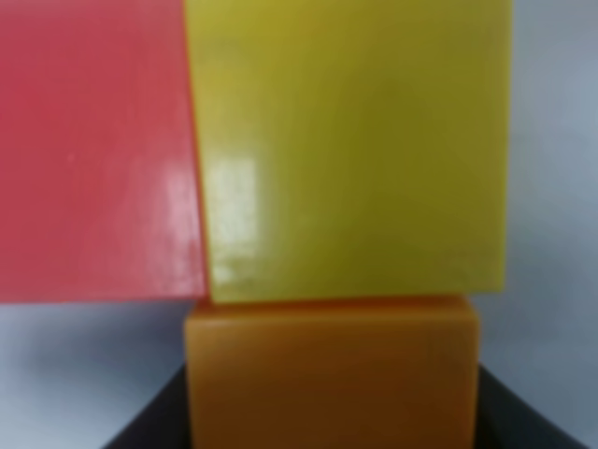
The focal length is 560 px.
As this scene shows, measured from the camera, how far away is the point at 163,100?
0.281 feet

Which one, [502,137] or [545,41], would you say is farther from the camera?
[545,41]

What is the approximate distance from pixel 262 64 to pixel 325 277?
32mm

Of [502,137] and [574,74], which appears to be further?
[574,74]

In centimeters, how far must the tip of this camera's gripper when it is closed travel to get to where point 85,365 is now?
5.0

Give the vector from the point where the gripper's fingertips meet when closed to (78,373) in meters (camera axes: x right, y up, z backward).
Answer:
(-0.052, -0.001, -0.002)

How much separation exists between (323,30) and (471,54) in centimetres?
2.1

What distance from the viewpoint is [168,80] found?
0.279 ft

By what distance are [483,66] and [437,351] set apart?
4.2 centimetres

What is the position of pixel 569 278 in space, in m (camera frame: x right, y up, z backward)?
(0.053, -0.010, -0.110)

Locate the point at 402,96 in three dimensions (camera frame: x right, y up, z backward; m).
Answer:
(0.015, 0.018, -0.080)

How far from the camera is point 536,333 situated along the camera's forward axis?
0.113 metres

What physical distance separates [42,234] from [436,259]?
0.062m

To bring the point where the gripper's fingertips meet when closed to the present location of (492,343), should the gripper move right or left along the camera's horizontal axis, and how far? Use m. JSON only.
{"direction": "right", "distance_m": 0.035}

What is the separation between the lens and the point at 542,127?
0.103 meters

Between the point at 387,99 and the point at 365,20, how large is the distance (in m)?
0.011

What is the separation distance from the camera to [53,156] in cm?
8.8

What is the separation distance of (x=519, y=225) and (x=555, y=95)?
2.4cm

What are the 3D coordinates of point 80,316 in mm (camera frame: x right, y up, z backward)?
(-45, -19, -119)

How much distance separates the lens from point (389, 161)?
0.267 feet

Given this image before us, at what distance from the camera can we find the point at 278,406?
89mm

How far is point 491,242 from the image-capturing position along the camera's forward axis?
8.2 centimetres

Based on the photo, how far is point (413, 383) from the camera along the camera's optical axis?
8.8 cm
